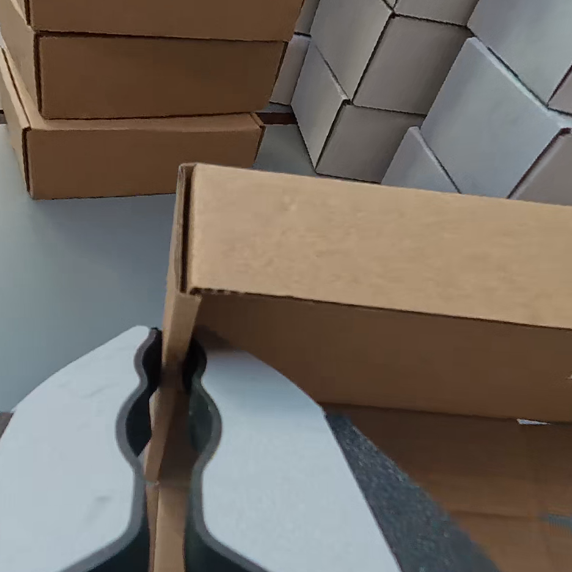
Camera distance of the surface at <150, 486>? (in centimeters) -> Close to 16.2 cm.
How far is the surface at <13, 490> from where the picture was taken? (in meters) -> 0.065 m from the camera.
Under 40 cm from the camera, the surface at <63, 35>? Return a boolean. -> True
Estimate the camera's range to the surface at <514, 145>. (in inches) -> It's about 11.3 in away.
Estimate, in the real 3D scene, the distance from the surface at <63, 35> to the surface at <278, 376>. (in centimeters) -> 23.8 cm
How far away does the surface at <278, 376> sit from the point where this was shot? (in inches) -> Looks like 4.1 in.
